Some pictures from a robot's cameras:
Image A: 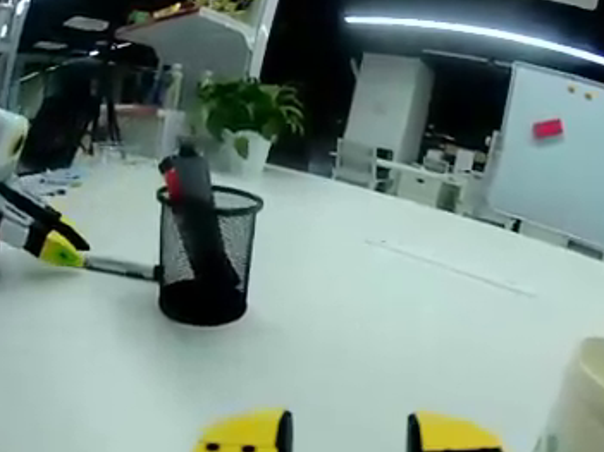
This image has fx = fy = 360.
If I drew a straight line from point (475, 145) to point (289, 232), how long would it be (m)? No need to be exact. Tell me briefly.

They're about 5.8 metres apart.

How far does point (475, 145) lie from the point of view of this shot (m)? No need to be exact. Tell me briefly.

The camera is 5.4 metres from point (475, 145).

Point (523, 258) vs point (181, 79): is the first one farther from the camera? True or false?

false

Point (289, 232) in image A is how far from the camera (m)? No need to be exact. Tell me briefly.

0.6 metres or so.

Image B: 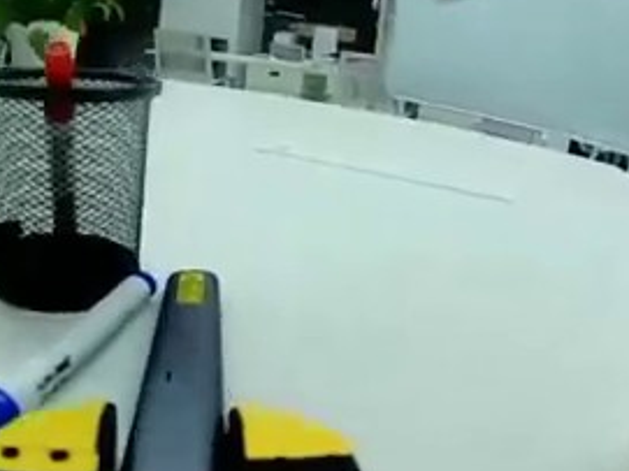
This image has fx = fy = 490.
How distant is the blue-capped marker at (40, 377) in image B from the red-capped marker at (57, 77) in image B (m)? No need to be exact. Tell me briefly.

Straight line: 0.1 metres.

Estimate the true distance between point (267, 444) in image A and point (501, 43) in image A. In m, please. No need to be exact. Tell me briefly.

About 5.4 metres.

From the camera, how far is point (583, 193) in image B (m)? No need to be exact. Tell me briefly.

0.6 metres or so.

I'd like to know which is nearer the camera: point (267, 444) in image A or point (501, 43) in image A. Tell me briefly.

Pretty sure it's point (267, 444) in image A.

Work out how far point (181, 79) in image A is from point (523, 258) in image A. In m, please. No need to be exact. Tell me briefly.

Somewhere around 1.2 metres.

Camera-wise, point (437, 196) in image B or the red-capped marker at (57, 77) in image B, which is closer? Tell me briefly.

The red-capped marker at (57, 77) in image B, I think.

